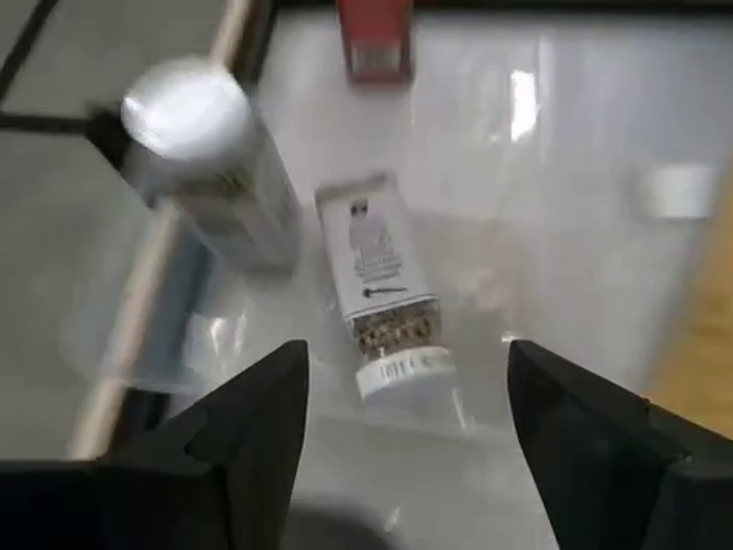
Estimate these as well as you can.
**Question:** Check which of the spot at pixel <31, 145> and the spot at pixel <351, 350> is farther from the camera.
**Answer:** Depth comparison of the spot at pixel <31, 145> and the spot at pixel <351, 350>: the farther is the spot at pixel <31, 145>.

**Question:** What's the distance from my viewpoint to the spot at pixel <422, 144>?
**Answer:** The z-distance from the camera to the spot at pixel <422, 144> is 0.304 meters.

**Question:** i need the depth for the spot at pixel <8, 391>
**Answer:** From the viewpoint of this photo, the spot at pixel <8, 391> is 1.159 meters away.

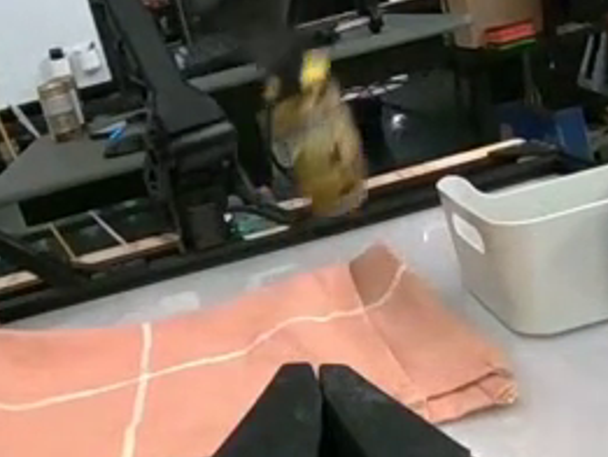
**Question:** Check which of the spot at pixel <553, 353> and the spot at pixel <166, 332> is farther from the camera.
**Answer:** Depth comparison of the spot at pixel <553, 353> and the spot at pixel <166, 332>: the farther is the spot at pixel <166, 332>.

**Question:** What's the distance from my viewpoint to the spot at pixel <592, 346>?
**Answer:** The z-distance from the camera to the spot at pixel <592, 346> is 0.469 meters.

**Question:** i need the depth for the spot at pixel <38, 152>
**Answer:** From the viewpoint of this photo, the spot at pixel <38, 152> is 1.416 meters away.

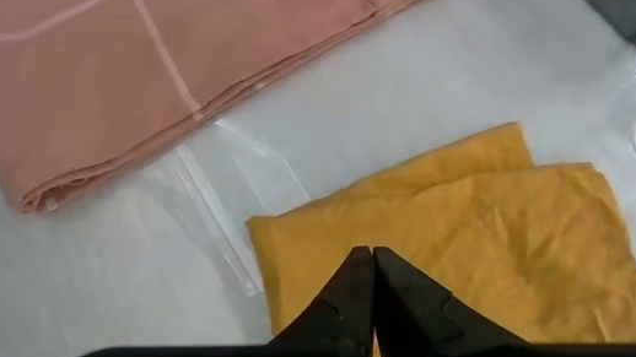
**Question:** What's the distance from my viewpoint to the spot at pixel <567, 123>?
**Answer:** The z-distance from the camera to the spot at pixel <567, 123> is 0.291 meters.

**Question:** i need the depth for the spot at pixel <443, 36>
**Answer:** From the viewpoint of this photo, the spot at pixel <443, 36> is 0.321 meters away.

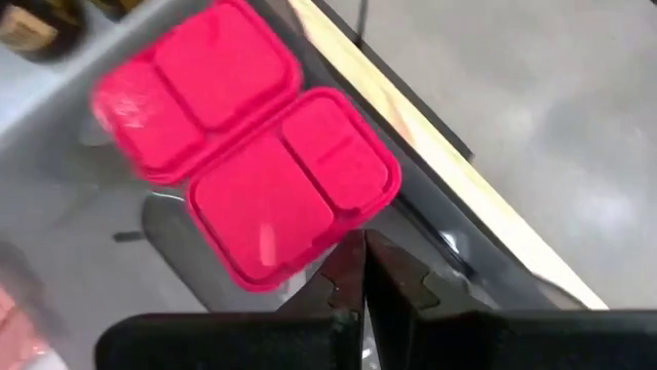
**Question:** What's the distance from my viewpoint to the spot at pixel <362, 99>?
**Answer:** The z-distance from the camera to the spot at pixel <362, 99> is 0.179 meters.

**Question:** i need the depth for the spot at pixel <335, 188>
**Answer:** From the viewpoint of this photo, the spot at pixel <335, 188> is 0.108 meters away.

